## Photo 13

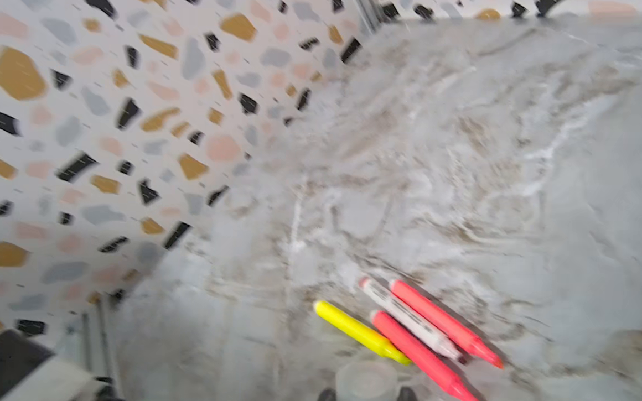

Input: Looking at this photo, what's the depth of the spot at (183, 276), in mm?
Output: ~603 mm
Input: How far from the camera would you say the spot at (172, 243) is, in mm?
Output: ~746 mm
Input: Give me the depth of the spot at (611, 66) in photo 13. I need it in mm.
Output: ~371 mm
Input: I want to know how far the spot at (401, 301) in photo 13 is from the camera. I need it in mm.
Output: ~344 mm
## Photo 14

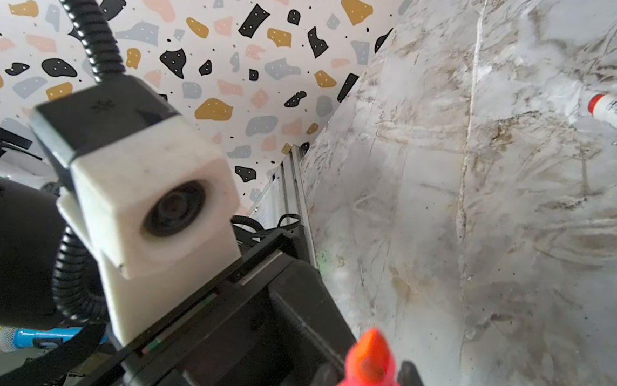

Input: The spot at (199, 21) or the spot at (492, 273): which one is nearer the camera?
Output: The spot at (492, 273)
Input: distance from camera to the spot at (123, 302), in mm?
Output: ~134 mm
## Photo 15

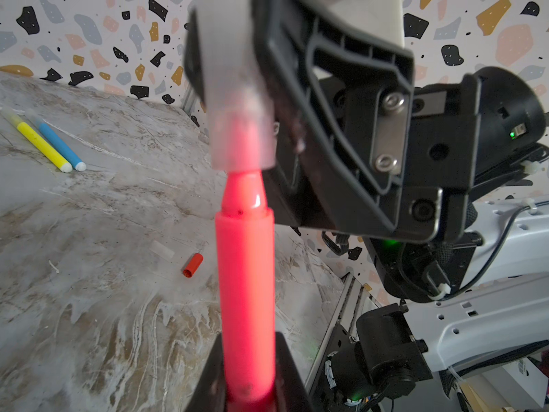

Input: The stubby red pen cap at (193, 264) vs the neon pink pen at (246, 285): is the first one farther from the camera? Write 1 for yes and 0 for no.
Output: 1
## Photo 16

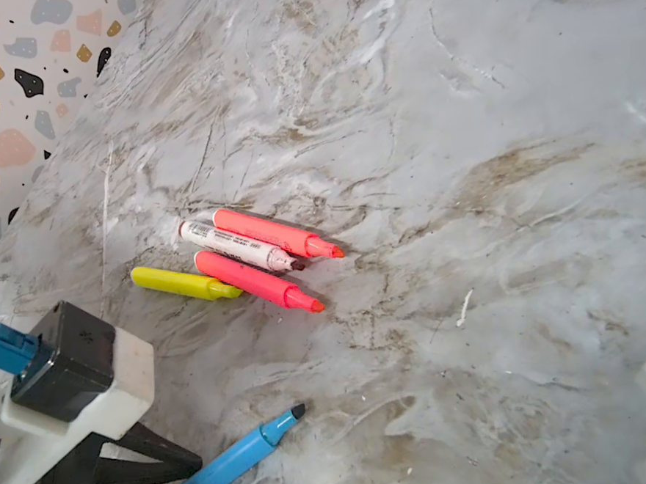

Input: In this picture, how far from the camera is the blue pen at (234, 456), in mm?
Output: ~258 mm
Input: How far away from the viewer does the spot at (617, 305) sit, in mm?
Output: ~219 mm
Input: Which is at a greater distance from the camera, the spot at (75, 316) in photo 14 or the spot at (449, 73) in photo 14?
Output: The spot at (449, 73) in photo 14
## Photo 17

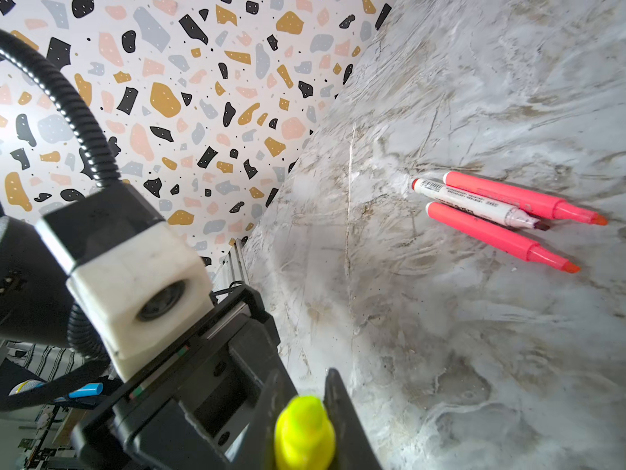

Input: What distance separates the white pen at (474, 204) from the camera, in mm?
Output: ~231 mm
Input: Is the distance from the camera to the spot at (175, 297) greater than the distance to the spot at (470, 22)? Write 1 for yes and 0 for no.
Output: 0
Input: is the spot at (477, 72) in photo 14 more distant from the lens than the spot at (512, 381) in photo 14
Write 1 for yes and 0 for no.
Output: 1
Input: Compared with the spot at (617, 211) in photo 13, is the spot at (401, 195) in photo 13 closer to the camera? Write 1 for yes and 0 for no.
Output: 0
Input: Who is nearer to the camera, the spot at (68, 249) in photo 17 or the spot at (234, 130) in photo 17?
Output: The spot at (68, 249) in photo 17
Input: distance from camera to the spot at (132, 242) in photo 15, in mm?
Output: ~319 mm
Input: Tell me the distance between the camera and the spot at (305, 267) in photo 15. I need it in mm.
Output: ~550 mm
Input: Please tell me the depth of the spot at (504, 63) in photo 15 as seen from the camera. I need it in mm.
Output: ~498 mm
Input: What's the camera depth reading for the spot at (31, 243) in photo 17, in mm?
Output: ~132 mm
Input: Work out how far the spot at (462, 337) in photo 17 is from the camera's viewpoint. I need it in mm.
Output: ~209 mm
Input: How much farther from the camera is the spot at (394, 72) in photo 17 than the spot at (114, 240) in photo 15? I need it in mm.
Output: 159 mm
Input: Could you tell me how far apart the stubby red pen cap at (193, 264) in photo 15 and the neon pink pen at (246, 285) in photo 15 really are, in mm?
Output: ~317 mm
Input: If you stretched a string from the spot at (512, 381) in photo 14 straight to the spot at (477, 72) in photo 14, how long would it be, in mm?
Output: ~258 mm
